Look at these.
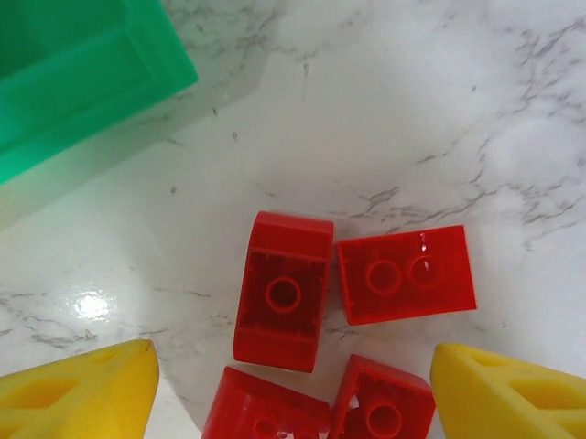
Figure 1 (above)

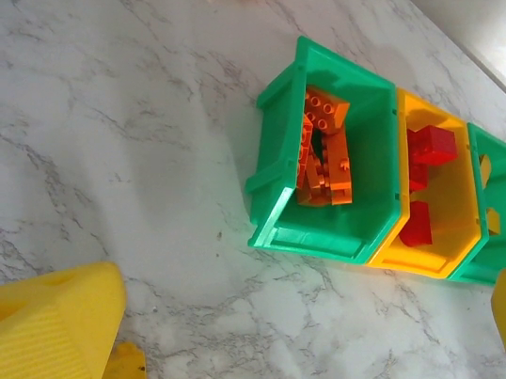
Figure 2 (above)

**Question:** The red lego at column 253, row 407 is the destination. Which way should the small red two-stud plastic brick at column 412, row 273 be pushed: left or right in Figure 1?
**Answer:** left

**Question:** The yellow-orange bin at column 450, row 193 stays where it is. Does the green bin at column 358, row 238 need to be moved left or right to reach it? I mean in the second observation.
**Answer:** right

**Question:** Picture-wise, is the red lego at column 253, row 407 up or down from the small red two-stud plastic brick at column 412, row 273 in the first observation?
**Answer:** down

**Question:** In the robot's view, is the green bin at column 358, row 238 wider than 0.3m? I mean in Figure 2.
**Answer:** no

